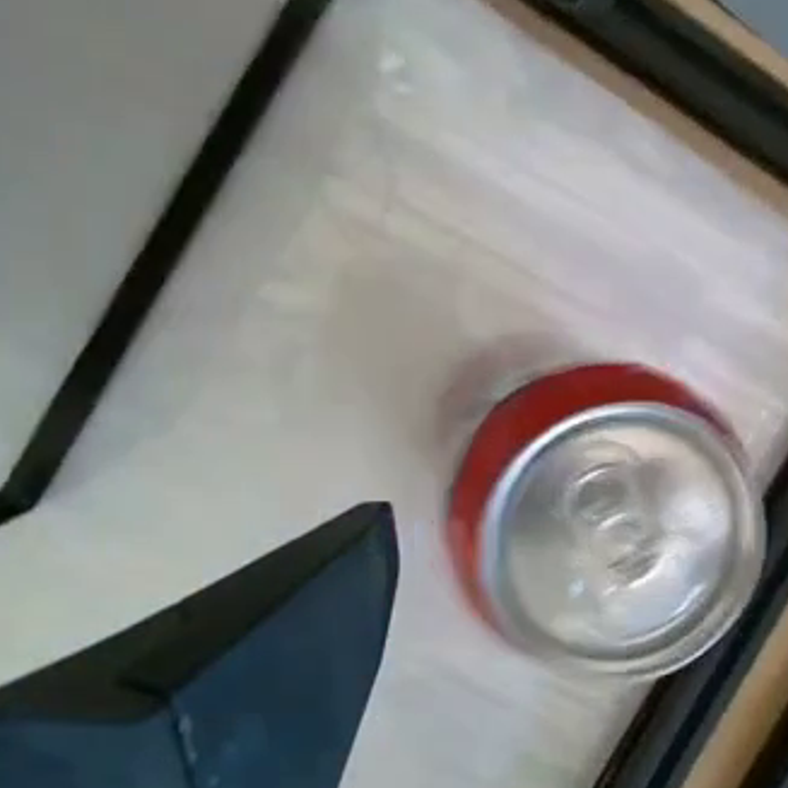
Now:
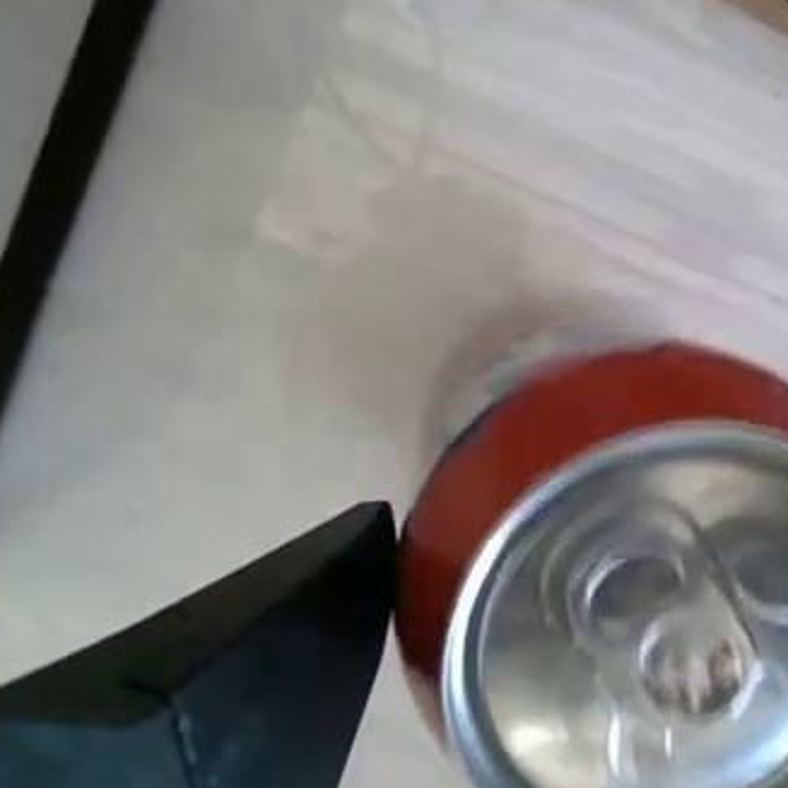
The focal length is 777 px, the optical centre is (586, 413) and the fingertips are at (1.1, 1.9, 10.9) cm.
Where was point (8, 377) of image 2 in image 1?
[115, 357]
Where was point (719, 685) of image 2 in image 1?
[644, 557]
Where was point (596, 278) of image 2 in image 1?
[565, 338]
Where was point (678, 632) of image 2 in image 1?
[623, 524]
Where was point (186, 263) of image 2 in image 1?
[256, 285]
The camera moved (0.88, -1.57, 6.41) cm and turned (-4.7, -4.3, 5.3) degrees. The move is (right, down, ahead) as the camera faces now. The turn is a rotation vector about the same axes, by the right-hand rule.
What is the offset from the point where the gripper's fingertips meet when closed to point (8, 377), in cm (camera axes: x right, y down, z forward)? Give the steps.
In image 1: (115, 357)
Lens distortion: small
Corrected for the turn = (115, 357) rotated by (4.7, 4.3, -5.3) degrees = (183, 336)
Parallax in x = 183 - 8 = 175 px
Pixels from centre = 183 - 586 = -403 px
Depth = (focal length * move right - pixels from centre * move ahead) / parallax = (777 * 0.88 - (-403) * 6.41) / 175 = (683.76 - (-2583.23)) / 175 = 3266.99 / 175 = 18.7 cm
Right of the camera ~ -14.1 cm
Down from the camera ~ -0.9 cm
Offset = (right, down, depth) - fingertips = (-14.1, -0.9, 18.7) - (1.1, 1.9, 10.9) = (-15.2, -2.8, 7.8) cm
Between the fingers? no
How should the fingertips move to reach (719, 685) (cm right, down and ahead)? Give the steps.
In image 1: (644, 557)
Lens distortion: small
Corrected for the turn = (644, 557) rotated by (4.7, 4.3, -5.3) degrees = (712, 484)
Parallax in y = 484 - 685 = -201 px
Pixels from centre = 484 - 413 = 71 px
Depth = (focal length * move down - pixels from centre * move ahead) / parallax = (777 * (-1.57) - 71 * 6.41) / (-201) = (-1219.89 - 455.11) / (-201) = -1675 / (-201) = 8.3 cm
Right of the camera = (x - centre x) * depth / focal length = (719 - 586) * 8.3 / 777 = 1.4 cm
Down from the camera = (y - centre y) * depth / focal length = (685 - 413) * 8.3 / 777 = 2.9 cm
Offset = (right, down, depth) - fingertips = (1.4, 2.9, 8.3) - (1.1, 1.9, 10.9) = (0.3, 1.0, -2.6) cm
Between the fingers? maybe
